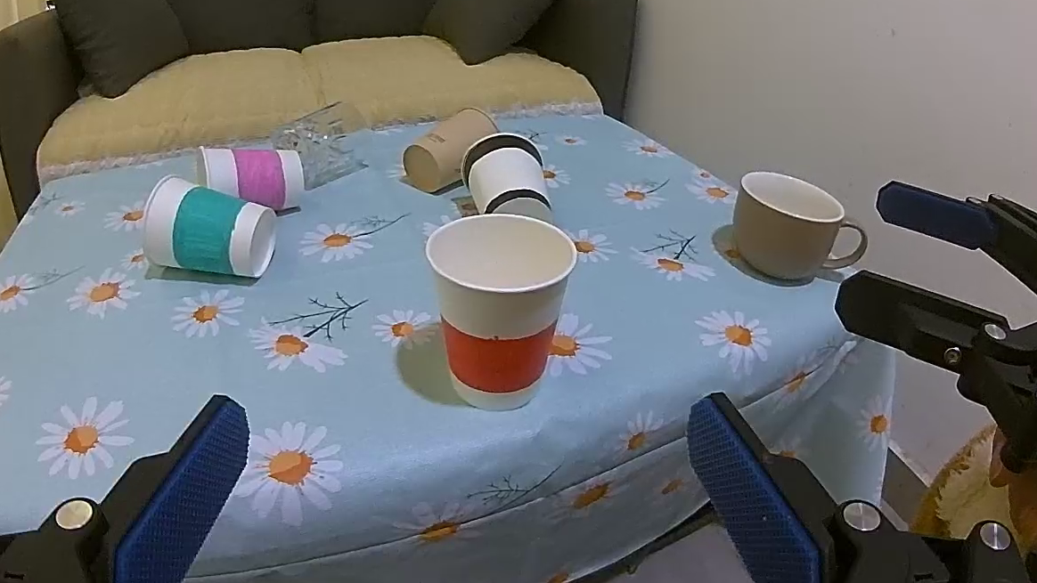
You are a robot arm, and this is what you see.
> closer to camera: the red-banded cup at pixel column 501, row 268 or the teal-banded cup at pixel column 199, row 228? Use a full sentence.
Weighing the red-banded cup at pixel column 501, row 268 against the teal-banded cup at pixel column 199, row 228 for camera distance, the nearer is the red-banded cup.
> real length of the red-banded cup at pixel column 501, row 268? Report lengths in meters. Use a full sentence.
A ruler laid along the red-banded cup at pixel column 501, row 268 would read about 0.105 meters.
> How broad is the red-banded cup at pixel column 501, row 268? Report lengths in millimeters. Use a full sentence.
The width of the red-banded cup at pixel column 501, row 268 is 61 millimeters.
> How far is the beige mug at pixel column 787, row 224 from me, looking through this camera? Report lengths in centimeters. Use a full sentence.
From the viewpoint of this photo, the beige mug at pixel column 787, row 224 is 38.9 centimeters away.
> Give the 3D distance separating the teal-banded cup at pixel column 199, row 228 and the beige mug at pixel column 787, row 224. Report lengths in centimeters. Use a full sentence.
Between the teal-banded cup at pixel column 199, row 228 and the beige mug at pixel column 787, row 224, the distance is 45.2 centimeters.
